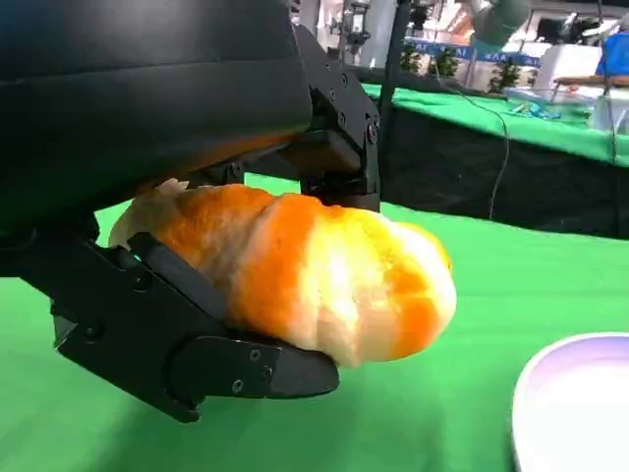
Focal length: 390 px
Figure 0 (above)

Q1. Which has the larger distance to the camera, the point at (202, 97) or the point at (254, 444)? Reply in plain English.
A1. It would be the point at (254, 444).

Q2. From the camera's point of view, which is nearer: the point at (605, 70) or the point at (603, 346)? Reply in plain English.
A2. Pretty sure it's the point at (603, 346).

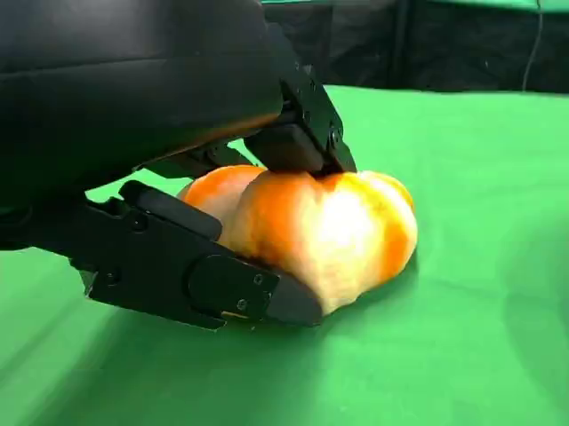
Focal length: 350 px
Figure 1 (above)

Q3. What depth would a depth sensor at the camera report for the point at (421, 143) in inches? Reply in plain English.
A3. I'd estimate 11.2 in.

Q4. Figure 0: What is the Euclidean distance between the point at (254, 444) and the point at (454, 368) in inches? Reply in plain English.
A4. 4.6 in or so.

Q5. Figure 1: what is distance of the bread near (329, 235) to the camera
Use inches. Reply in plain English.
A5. Approximately 4.8 in.

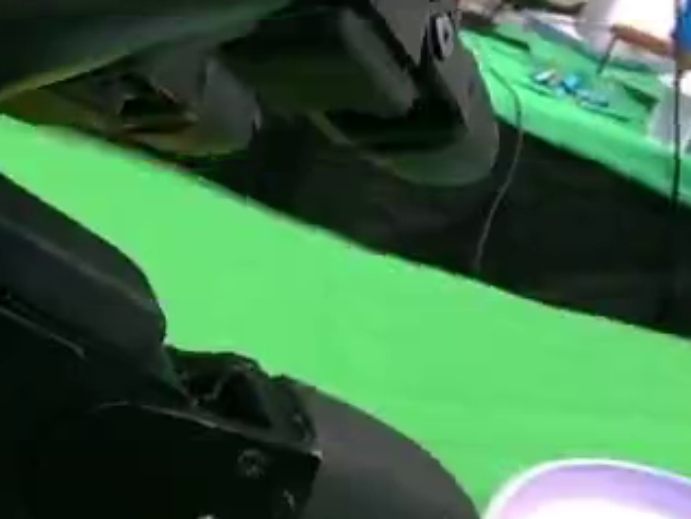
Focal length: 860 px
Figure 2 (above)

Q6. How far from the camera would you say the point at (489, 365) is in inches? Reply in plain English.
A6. Somewhere near 19.5 in.

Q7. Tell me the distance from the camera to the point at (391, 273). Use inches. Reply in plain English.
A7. It's 21.7 in away.

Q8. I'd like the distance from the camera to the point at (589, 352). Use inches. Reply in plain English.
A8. Roughly 22.4 in from the viewpoint.

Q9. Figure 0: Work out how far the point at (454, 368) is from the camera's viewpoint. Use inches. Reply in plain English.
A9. Approximately 8.3 in.

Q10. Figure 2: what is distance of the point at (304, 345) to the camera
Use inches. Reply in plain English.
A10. Roughly 17.3 in from the viewpoint.

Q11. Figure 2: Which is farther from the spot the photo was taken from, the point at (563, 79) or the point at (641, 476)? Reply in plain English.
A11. the point at (563, 79)

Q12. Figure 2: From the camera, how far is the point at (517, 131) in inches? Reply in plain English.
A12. Roughly 34.1 in from the viewpoint.

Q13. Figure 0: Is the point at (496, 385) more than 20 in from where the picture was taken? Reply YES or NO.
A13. NO

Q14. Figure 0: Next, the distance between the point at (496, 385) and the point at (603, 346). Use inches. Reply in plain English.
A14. Approximately 2.3 in.

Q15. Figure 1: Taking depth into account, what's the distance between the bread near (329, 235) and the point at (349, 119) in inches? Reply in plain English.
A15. Roughly 9.5 in.

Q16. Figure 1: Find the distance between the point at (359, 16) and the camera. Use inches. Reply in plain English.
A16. Roughly 27.1 in from the viewpoint.

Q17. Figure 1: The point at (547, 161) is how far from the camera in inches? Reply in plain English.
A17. Around 9.8 in.

